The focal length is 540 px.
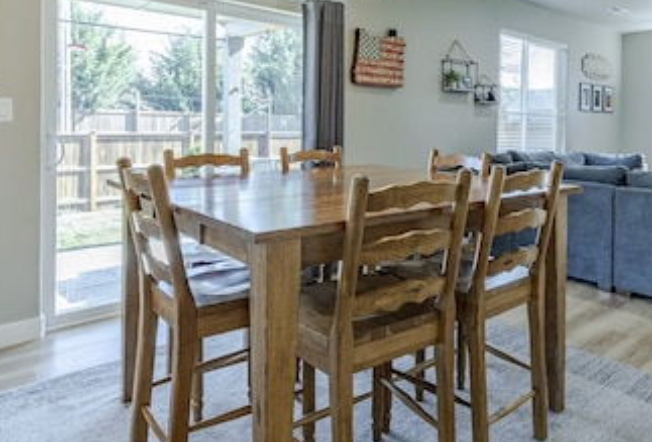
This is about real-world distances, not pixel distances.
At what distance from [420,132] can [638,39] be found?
456 cm

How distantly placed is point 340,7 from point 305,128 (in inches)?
36.5

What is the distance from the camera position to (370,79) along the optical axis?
13.7 ft

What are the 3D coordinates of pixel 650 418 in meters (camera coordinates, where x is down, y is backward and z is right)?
(0.78, -2.13, 1.31)

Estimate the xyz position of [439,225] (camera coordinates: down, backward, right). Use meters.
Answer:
(0.00, -1.66, 0.36)

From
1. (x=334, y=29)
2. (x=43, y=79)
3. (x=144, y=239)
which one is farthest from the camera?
(x=334, y=29)

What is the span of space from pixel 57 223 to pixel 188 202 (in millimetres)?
1836

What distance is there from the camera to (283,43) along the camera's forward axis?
3.92m

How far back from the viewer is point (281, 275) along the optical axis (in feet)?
4.56

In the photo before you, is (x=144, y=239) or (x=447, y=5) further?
(x=447, y=5)

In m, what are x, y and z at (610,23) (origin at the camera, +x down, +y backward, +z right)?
(-2.63, -6.35, 3.80)

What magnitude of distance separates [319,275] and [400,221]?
1.17 m

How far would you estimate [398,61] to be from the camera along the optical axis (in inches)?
170

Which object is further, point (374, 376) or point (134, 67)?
point (134, 67)

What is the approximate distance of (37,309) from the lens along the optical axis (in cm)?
323

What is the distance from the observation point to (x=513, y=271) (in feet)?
6.56

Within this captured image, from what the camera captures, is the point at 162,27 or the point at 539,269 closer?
the point at 539,269

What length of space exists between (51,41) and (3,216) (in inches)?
37.6

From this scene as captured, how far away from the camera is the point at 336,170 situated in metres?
2.66

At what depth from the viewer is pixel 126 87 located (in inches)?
134

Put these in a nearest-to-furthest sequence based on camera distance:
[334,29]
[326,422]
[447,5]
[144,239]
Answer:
[144,239] → [326,422] → [334,29] → [447,5]

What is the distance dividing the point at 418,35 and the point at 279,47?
54.0 inches

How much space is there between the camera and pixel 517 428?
2129 millimetres
